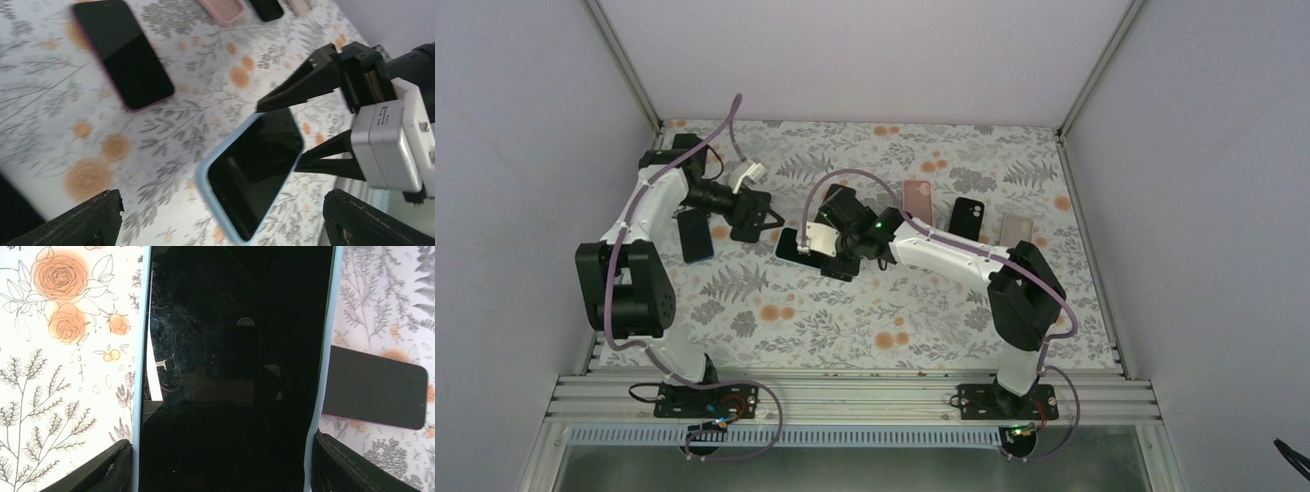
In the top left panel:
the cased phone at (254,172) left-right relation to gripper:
Right
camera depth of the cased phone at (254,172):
8 in
